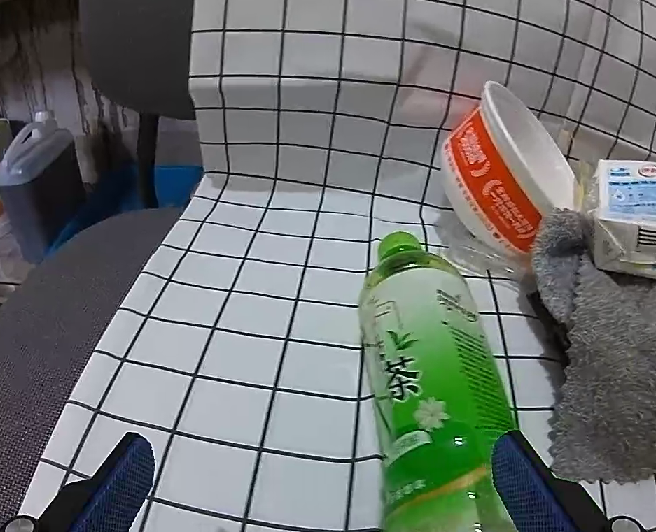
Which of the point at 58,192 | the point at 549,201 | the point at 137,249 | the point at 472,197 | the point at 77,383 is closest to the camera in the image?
the point at 77,383

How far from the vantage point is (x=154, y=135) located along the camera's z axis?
0.38 meters

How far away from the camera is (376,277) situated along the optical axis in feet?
0.76

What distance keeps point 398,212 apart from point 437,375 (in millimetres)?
246

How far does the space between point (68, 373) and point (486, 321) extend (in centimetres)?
26.7

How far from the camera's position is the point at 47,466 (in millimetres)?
169

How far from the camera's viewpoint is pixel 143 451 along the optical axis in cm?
9.7

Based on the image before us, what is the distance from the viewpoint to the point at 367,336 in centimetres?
21.7

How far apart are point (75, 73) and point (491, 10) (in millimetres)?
913

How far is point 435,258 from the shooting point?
0.24 m

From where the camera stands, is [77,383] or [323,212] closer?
[77,383]

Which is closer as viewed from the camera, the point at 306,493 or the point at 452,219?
the point at 306,493

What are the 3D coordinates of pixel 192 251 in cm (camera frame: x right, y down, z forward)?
(-10.5, -1.3, 32.5)

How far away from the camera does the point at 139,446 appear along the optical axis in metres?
0.10

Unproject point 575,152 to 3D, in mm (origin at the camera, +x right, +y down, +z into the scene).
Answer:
(241, -118, 364)

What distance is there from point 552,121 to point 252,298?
1.016ft

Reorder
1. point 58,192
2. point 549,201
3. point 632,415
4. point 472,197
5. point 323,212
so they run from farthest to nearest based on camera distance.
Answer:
1. point 58,192
2. point 323,212
3. point 472,197
4. point 549,201
5. point 632,415

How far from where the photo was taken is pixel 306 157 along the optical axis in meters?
0.39

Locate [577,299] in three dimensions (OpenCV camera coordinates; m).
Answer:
(0.142, 0.015, 0.215)

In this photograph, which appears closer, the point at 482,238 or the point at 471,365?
the point at 471,365

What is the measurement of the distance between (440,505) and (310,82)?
0.31m

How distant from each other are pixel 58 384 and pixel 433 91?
34.4 cm

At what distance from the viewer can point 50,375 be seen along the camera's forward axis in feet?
0.70
